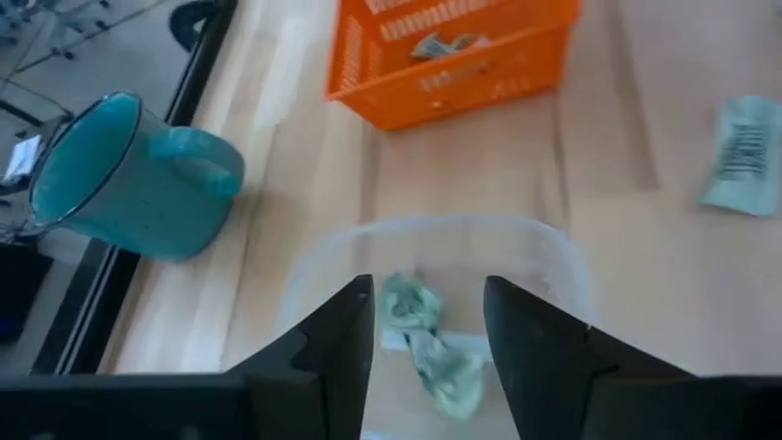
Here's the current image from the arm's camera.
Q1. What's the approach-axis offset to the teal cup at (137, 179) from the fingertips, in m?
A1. 0.158 m

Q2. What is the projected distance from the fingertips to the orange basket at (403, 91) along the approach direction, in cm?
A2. 15.8 cm

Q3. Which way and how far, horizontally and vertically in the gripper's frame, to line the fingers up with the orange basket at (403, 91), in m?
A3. left 0.005 m, up 0.049 m

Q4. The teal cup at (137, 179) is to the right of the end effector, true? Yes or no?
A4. no

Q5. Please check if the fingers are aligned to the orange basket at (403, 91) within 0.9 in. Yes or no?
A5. no

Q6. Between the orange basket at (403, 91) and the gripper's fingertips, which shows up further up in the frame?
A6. the orange basket at (403, 91)

